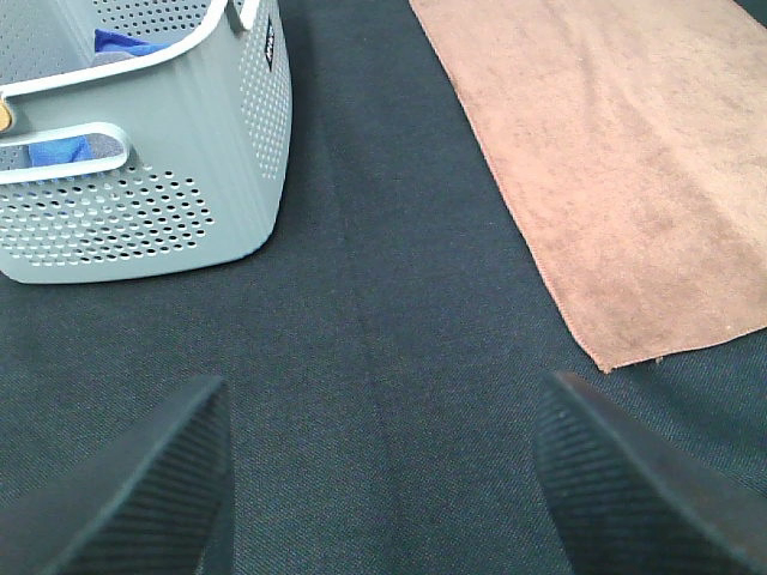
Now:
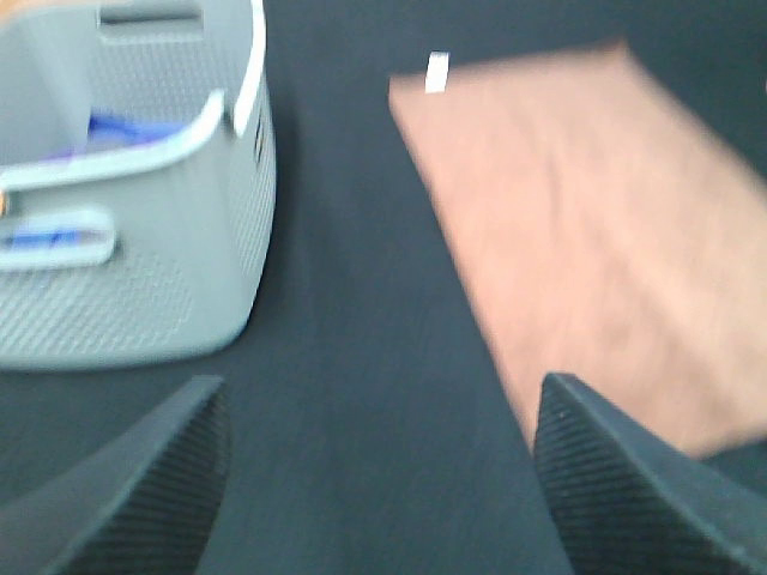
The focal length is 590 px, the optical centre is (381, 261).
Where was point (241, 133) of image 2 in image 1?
[249, 26]
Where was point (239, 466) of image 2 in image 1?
[273, 372]
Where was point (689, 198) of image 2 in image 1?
[737, 79]
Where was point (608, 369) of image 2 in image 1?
[648, 262]
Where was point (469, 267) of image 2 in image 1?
[498, 167]
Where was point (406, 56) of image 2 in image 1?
out of view
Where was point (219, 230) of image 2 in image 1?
[234, 134]
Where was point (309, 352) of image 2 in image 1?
[336, 260]
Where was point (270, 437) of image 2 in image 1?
[302, 344]
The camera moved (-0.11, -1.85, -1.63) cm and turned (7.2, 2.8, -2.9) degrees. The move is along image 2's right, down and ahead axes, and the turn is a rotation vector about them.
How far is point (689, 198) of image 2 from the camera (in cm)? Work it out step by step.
Match in image 1: (737, 79)
Lens distortion: small
Without the rotation = (737, 79) rotated by (-7.2, -2.8, 2.9) degrees = (696, 178)
Disparity in y = 178 − 198 = -20 px
Pixels from centre = 178 − 261 = -83 px
Depth = (focal length × move down − pixels from centre × move ahead) ÷ disparity = (590 × (-1.85) − (-83) × (-1.63)) ÷ (-20) = (-1091.5 − 135.29) ÷ (-20) = -1226.79 ÷ (-20) = 61.3 cm
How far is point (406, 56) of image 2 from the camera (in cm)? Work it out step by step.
Match in image 1: out of view, so can't triangulate
Depth by eye ≈ 89.3 cm
